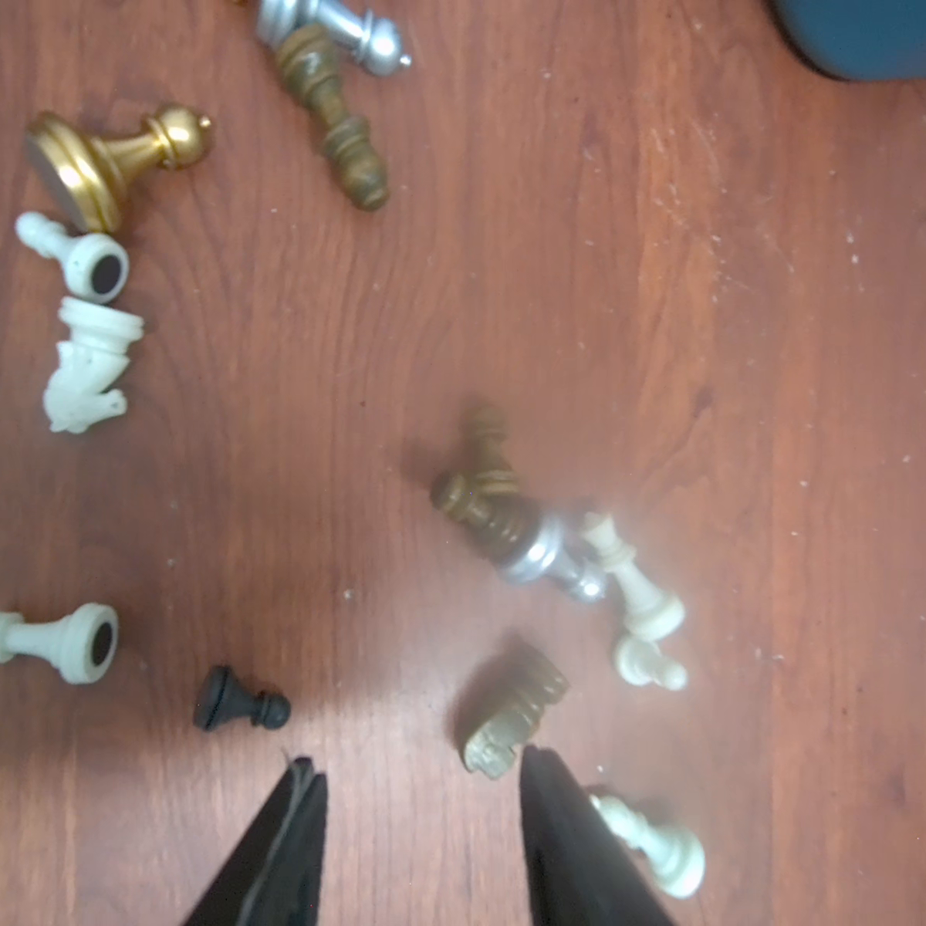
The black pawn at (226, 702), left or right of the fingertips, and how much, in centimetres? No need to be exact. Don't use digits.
Five centimetres to the left
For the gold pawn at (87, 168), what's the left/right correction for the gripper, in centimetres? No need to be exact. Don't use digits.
Eight centimetres to the left
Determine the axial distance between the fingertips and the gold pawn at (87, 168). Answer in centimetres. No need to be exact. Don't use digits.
Seven centimetres
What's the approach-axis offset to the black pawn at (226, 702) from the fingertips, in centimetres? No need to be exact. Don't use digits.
Three centimetres
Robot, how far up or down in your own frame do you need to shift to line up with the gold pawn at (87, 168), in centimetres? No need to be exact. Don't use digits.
Nine centimetres up
